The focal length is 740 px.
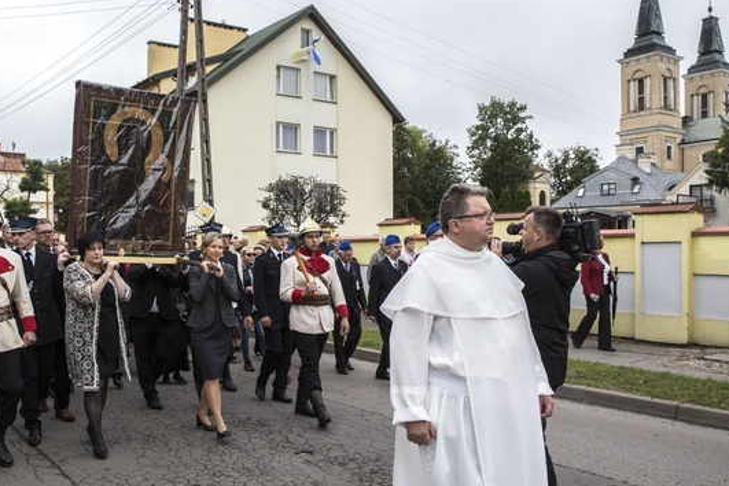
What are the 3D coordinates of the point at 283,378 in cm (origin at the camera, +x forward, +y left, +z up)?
(811, 91, -151)

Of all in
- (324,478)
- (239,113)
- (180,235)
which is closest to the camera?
(324,478)

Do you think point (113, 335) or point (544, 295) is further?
point (113, 335)

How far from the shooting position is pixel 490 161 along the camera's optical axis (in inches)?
2821

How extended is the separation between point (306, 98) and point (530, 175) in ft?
135

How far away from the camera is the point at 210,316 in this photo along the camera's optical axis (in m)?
6.85

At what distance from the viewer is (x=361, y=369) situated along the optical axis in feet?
35.7

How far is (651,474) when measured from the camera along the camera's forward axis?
5.72 meters

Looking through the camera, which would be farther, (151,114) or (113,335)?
(151,114)

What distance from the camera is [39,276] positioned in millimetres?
7240

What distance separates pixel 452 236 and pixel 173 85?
35.1m

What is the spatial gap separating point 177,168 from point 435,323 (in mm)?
4951

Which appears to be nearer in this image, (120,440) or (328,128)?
(120,440)

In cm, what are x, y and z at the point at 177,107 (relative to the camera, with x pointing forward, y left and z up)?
(763, 195, 141)

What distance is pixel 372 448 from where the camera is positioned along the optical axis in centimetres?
627

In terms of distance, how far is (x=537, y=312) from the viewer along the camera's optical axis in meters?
4.27

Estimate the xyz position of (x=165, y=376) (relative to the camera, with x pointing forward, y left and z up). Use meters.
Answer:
(9.59, 2.64, -1.77)

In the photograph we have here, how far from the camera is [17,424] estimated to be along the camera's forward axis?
7044 mm

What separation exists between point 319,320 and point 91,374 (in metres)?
2.26

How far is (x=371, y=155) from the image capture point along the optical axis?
38.3 metres

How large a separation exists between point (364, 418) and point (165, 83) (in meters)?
32.7

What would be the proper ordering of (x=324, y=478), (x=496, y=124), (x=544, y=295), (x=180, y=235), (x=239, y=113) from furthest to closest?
(x=496, y=124) > (x=239, y=113) > (x=180, y=235) > (x=324, y=478) > (x=544, y=295)

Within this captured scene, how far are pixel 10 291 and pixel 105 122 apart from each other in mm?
2051
